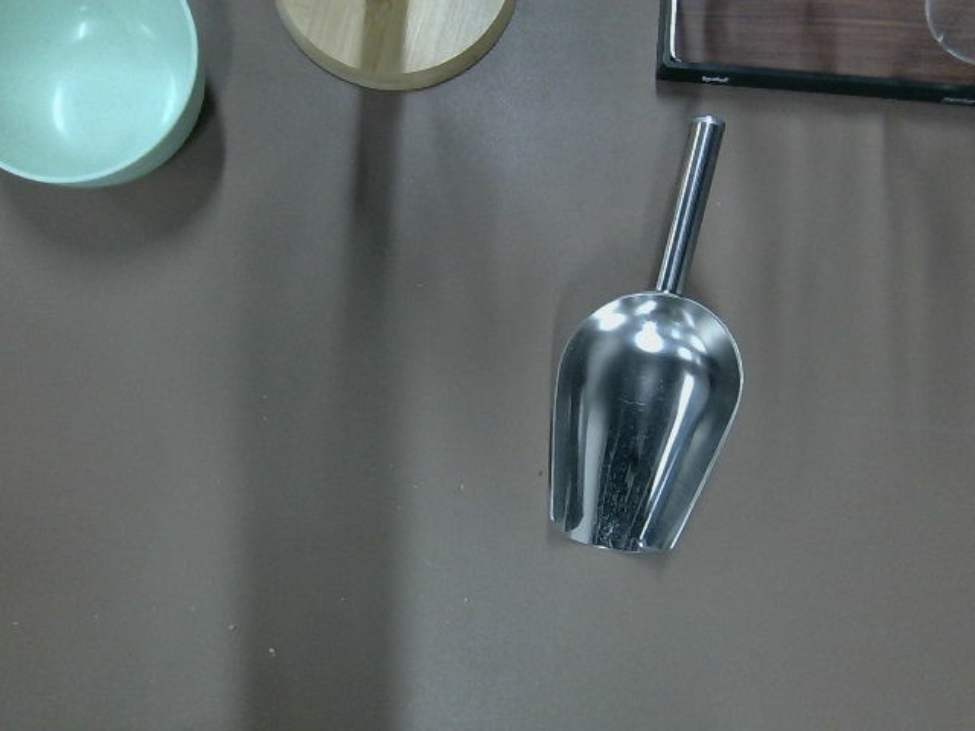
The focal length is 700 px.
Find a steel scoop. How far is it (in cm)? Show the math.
Pixel: (648, 419)
Edges: (599, 309), (742, 371)
Span in pixels = sqrt((742 - 599)^2 + (371 - 309)^2) = 156 px
True span: about 8.2 cm
Depth = focal length * true span / span in pixels = 700 * 8.2 / 156 = 36.8 cm
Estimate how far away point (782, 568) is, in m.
0.406
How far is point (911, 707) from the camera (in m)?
0.403
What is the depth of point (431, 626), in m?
0.403
